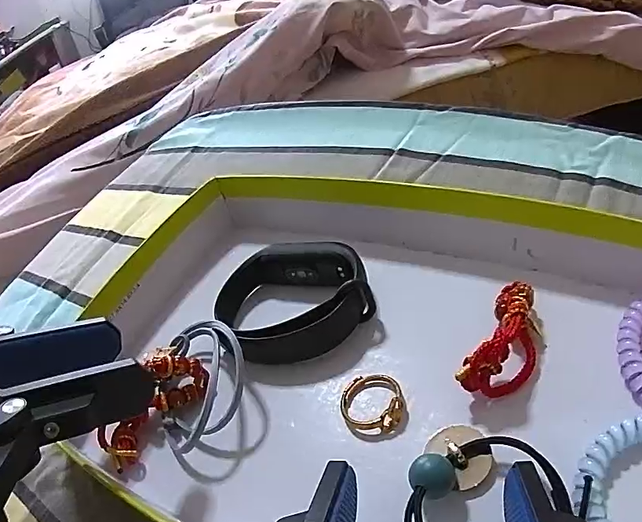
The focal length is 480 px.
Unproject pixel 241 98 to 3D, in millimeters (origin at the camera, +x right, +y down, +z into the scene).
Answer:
(-114, -221, 627)

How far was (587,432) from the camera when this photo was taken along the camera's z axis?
0.418 feet

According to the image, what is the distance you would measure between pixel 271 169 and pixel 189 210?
8.2 cm

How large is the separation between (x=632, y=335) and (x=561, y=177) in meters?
0.11

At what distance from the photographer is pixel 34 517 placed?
165 millimetres

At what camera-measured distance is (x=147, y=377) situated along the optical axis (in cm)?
14.6

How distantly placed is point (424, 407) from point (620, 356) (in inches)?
2.82

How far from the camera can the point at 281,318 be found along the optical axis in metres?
0.20

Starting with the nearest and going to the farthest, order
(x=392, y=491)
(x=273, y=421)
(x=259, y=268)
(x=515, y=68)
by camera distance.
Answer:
(x=392, y=491) → (x=273, y=421) → (x=259, y=268) → (x=515, y=68)

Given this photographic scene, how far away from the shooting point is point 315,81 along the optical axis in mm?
704

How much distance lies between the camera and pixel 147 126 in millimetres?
590

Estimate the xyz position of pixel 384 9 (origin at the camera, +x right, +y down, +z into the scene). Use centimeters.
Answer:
(7.7, -39.8, 68.1)

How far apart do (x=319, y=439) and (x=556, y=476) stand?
3.09 inches

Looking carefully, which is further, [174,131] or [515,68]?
[515,68]

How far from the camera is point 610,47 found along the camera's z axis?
0.72 metres

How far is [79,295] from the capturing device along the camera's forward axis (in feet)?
0.90

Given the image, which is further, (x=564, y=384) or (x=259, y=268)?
(x=259, y=268)

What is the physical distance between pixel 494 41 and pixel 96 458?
810 millimetres

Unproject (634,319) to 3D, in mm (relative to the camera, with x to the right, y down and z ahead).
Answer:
(111, 17, 145)

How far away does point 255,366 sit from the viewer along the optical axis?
187 millimetres

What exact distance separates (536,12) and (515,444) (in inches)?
33.16

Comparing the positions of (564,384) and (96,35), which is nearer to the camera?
(564,384)

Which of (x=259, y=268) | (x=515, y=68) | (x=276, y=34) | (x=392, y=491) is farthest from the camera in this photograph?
(x=515, y=68)
